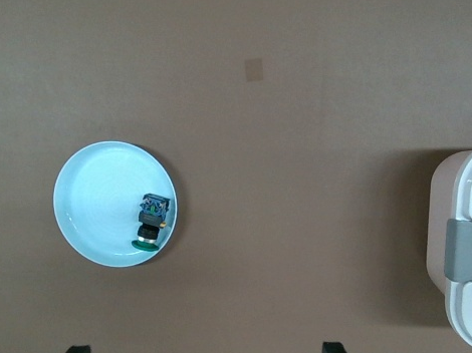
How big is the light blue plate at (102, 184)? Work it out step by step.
Physical size ≈ 18.2 cm
Edge pixels: (115, 141), (115, 266)
Size in pixels = 266 − 141 = 125 px
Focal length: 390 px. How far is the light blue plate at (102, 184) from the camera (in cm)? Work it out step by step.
Depth = focal length × physical size ÷ size in pixels = 390 × 18.2 ÷ 125 = 56.8 cm
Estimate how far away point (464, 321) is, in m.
0.40
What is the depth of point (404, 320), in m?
0.56
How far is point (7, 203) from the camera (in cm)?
59.3
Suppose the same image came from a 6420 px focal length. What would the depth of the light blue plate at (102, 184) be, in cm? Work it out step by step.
Depth = focal length × physical size ÷ size in pixels = 6420 × 18.2 ÷ 125 = 934.8 cm
